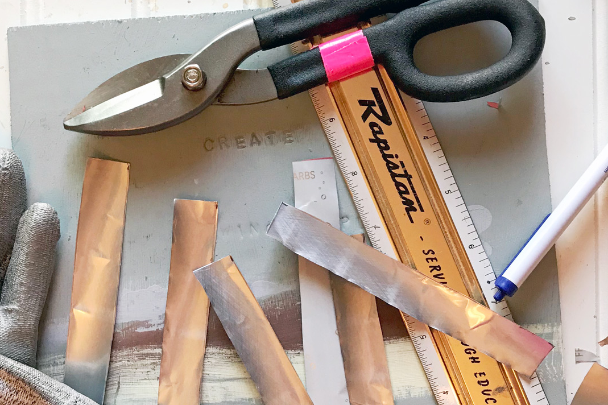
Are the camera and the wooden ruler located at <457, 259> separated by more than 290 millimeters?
yes
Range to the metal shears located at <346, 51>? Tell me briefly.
Roughly 366 millimeters.
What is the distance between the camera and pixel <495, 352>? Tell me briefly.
Roughly 376 millimeters.
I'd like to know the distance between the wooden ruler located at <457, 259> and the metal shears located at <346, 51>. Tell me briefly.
Around 101 millimeters, point to point.
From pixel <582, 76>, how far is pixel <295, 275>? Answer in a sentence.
The distance is about 152 millimeters.
